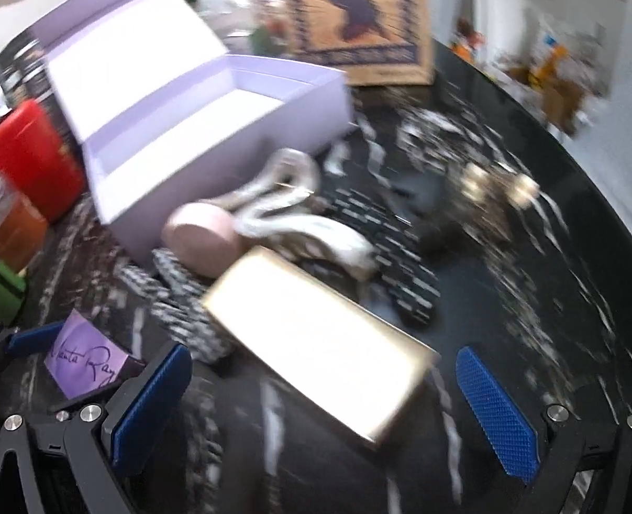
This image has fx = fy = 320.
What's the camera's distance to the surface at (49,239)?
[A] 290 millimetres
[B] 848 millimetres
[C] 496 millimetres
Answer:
[A] 290 millimetres
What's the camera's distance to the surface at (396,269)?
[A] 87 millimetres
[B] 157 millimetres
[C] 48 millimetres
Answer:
[B] 157 millimetres
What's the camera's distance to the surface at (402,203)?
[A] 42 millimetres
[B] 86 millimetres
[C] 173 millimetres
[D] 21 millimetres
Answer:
[C] 173 millimetres
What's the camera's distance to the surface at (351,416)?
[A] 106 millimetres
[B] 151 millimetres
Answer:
[A] 106 millimetres
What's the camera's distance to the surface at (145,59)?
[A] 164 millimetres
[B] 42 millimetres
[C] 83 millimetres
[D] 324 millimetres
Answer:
[D] 324 millimetres
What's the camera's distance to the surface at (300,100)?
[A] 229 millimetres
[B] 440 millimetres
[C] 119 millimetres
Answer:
[A] 229 millimetres
